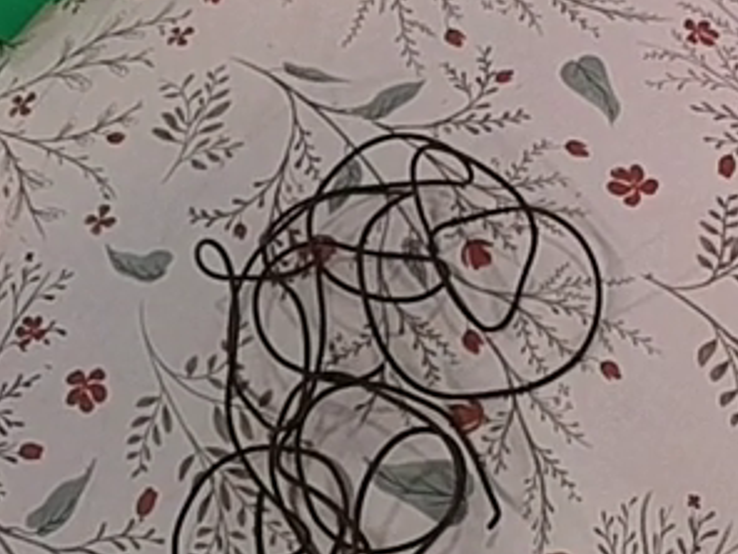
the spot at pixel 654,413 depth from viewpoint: 25 cm
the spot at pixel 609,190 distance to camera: 28 cm
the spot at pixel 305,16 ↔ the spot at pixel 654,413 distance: 21 cm
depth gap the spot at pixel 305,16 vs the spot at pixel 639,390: 9 cm
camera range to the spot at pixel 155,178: 32 cm
